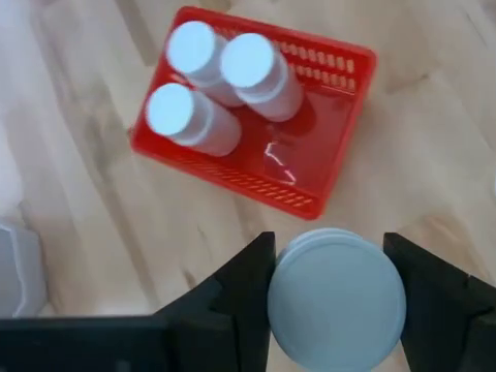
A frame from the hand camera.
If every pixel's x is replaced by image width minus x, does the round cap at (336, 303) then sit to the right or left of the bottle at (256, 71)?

Left

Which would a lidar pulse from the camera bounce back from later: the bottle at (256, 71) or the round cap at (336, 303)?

The bottle

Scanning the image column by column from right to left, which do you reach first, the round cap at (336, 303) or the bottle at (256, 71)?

The round cap

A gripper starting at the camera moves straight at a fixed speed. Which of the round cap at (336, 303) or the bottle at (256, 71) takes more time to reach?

The bottle

